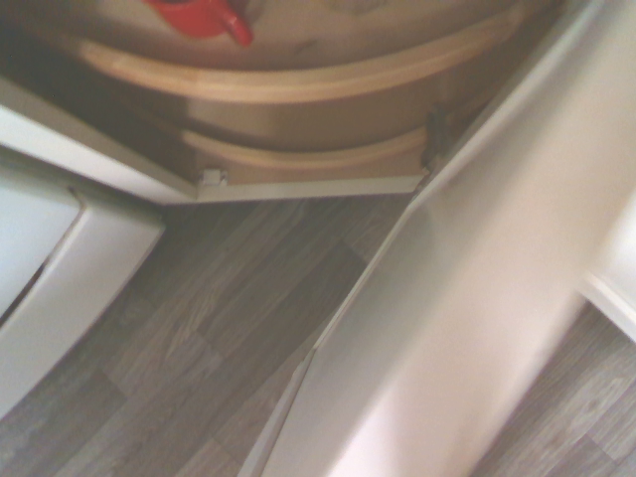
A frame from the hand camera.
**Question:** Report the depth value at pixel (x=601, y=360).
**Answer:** 35.2in

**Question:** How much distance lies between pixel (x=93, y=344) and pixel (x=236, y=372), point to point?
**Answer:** 8.8in

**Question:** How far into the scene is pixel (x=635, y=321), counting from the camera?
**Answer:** 29.7in

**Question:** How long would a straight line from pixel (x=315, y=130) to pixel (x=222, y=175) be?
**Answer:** 6.0in

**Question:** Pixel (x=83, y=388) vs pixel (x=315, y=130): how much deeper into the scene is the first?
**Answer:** 6.3in

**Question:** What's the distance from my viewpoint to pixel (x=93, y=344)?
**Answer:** 36.8in

